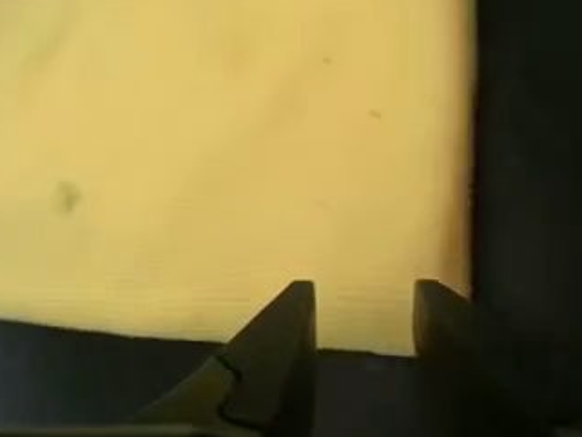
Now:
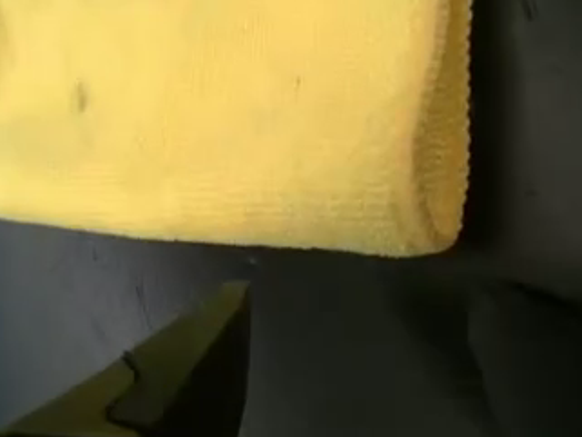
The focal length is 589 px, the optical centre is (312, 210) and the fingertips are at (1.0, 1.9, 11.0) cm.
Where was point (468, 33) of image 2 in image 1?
[470, 182]
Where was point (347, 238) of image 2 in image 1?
[373, 337]
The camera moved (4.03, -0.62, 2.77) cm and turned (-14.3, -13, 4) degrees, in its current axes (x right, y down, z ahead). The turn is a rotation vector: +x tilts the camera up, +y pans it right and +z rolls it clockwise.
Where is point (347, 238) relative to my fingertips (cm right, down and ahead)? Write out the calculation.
In image 1: (373, 337)
Lens distortion: small
With the camera's turn undone = (373, 337) rotated by (14.3, 13, -4) degrees = (515, 181)
Parallax in x = 515 − 347 = 168 px
Pixels from centre = 515 − 312 = 203 px
Depth = (focal length × move right − pixels from centre × move ahead) / parallax = (589 × 4.03 − 203 × 2.77) / 168 = (2373.67 − 562.31) / 168 = 1811.36 / 168 = 10.8 cm
Right of the camera = (x − centre x) × depth / focal length = (347 − 312) × 10.8 / 589 = 0.6 cm
Down from the camera = (y − centre y) × depth / focal length = (238 − 210) × 10.8 / 589 = 0.5 cm
Offset = (right, down, depth) − fingertips = (0.6, 0.5, 10.8) − (1.0, 1.9, 11.0) = (-0.4, -1.4, -0.2) cm
Is that point where the fingertips would close? maybe
